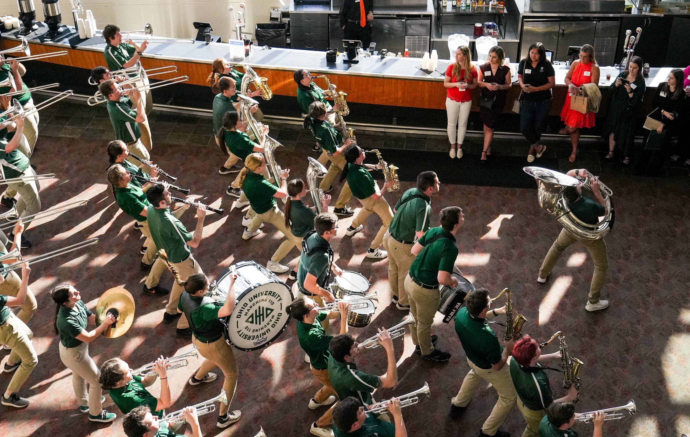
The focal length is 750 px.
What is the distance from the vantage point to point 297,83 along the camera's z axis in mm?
8503

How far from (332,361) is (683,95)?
573 centimetres

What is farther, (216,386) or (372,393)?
(216,386)

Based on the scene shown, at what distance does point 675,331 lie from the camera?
657cm

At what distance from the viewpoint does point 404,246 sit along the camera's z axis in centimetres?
640

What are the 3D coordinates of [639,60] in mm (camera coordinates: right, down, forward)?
(3239, -1738, 8116)

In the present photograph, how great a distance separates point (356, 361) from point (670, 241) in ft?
12.1

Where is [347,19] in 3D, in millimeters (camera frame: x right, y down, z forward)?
(46, -3020, 11439)

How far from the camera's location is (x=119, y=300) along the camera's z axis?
16.8 ft

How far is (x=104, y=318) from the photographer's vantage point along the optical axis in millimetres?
5120

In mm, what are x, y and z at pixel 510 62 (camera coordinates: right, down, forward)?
(2542, -2395, 11428)

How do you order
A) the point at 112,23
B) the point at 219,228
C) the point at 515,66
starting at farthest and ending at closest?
the point at 112,23 → the point at 515,66 → the point at 219,228

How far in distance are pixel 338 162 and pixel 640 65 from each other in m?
3.55

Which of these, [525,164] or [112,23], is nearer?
[525,164]

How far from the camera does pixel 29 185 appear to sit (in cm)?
777

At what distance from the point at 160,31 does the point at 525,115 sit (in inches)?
274

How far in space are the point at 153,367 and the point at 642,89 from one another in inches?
248

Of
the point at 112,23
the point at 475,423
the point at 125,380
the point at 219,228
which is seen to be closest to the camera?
the point at 125,380

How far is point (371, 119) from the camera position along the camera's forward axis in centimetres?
971

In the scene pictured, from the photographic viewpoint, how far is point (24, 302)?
6472mm

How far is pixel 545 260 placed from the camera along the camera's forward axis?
6.99m

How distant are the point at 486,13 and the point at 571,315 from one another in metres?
6.94
